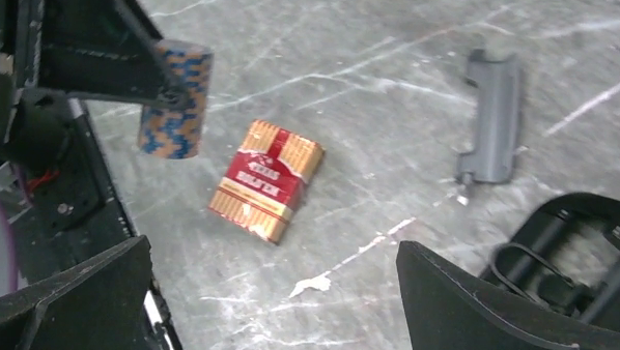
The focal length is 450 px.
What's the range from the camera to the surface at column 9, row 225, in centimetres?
It's about 45.9 cm away.

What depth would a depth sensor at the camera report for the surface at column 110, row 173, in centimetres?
The camera is 44.8 cm from the surface at column 110, row 173.

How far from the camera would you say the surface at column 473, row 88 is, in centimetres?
That's 37.2 cm.

